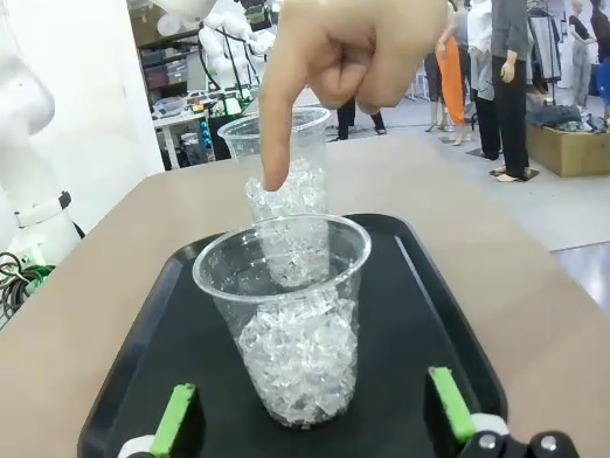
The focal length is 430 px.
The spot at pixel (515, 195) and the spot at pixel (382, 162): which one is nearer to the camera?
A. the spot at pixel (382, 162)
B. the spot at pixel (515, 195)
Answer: A. the spot at pixel (382, 162)
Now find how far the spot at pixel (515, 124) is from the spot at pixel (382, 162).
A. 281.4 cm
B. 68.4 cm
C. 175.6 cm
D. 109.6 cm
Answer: A. 281.4 cm
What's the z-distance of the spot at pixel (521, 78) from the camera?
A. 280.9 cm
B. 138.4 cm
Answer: A. 280.9 cm
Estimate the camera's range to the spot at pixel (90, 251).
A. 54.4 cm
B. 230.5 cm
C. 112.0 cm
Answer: A. 54.4 cm
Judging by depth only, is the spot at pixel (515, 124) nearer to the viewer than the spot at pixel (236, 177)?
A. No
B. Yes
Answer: A. No
